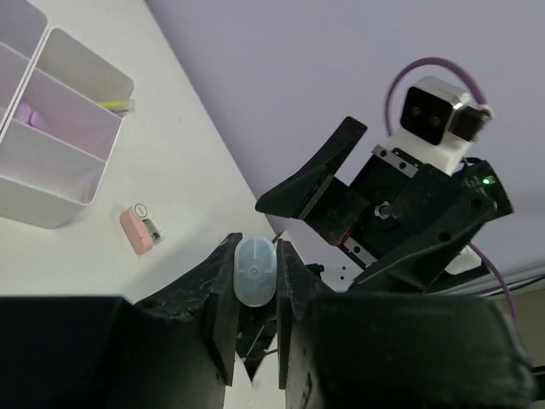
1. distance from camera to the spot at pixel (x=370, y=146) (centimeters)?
75.0
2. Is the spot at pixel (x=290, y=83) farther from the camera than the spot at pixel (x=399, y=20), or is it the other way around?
spot at pixel (x=290, y=83)
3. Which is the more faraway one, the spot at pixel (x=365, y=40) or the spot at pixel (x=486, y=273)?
spot at pixel (x=365, y=40)
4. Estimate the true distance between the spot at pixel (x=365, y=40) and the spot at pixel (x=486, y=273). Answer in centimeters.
50.2
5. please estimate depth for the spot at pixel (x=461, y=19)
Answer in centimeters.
61.8
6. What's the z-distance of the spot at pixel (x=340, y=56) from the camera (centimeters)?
71.4
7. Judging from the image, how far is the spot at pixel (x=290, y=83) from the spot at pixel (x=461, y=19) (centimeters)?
35.0
